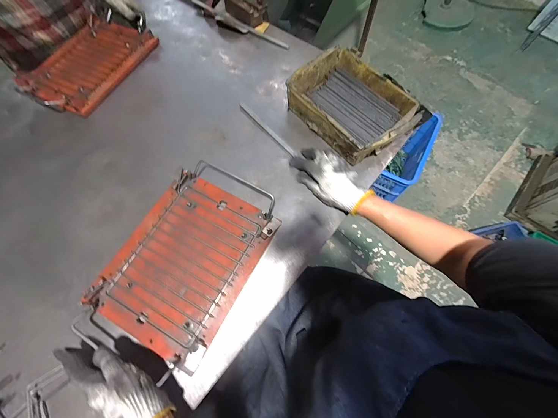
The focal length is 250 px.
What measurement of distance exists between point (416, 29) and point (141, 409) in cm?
236.7

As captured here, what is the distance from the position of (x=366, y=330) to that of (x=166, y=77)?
739 millimetres

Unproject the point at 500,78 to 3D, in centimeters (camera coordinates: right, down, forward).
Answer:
(136.4, -80.2, 152.4)

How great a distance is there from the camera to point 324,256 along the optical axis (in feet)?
3.817

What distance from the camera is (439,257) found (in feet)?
1.288

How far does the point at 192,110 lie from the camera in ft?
2.023

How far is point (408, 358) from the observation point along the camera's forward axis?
0.239m

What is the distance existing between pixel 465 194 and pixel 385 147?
3.232 ft

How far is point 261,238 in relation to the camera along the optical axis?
482 millimetres

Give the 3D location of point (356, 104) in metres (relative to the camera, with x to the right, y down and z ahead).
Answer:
(0.180, -0.242, 0.574)

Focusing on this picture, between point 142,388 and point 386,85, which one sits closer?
point 142,388

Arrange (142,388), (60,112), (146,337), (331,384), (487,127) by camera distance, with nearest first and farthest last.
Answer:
(331,384) → (142,388) → (146,337) → (60,112) → (487,127)

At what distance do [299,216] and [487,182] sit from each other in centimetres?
125.3

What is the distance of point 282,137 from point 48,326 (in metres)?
0.574

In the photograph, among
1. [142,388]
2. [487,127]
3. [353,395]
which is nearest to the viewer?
[353,395]

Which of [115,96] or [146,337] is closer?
[146,337]

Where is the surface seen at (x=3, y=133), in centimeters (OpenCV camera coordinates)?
(-67.6, -18.6, 60.6)

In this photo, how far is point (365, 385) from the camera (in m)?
0.246

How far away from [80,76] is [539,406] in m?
0.965

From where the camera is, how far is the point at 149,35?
686 mm

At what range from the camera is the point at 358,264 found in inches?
45.49

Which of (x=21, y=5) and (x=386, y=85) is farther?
(x=21, y=5)

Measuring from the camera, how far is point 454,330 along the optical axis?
232 millimetres
